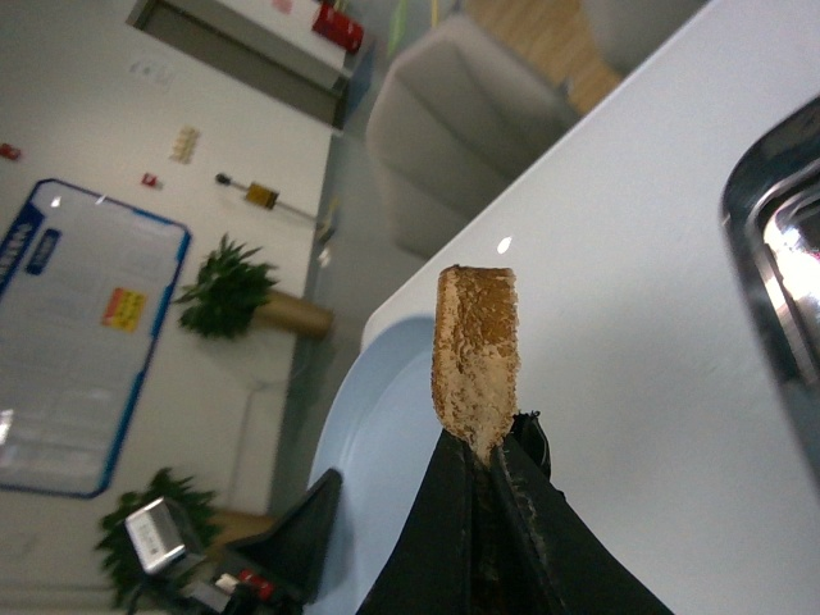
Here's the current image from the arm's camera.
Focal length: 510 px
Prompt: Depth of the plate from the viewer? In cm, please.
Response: Looks like 32 cm.

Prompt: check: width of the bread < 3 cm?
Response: Yep.

